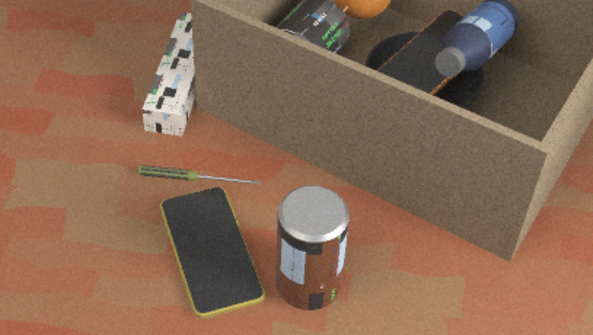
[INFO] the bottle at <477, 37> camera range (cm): 102.7
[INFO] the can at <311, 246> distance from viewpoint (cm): 86.1
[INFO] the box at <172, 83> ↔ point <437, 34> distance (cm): 32.4
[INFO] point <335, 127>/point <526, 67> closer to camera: point <335, 127>
